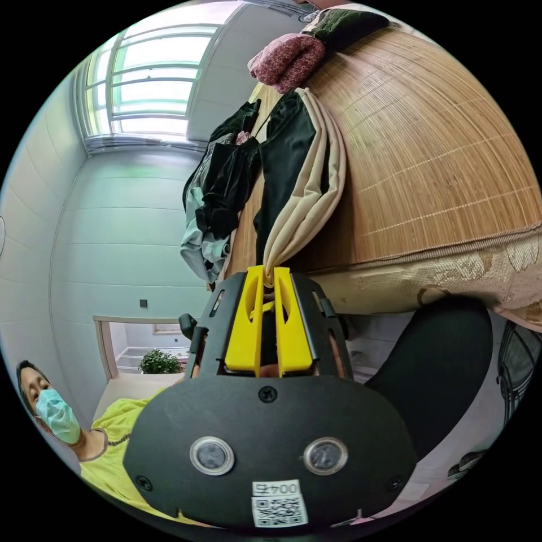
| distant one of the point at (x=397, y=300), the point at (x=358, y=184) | the point at (x=358, y=184) |
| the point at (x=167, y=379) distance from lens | 67.0 in |
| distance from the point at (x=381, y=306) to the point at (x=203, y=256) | 34.3 in |
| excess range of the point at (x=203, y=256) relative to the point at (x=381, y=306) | 26.3 in |
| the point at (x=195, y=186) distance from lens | 31.8 in |
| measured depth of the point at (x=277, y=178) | 14.4 in |
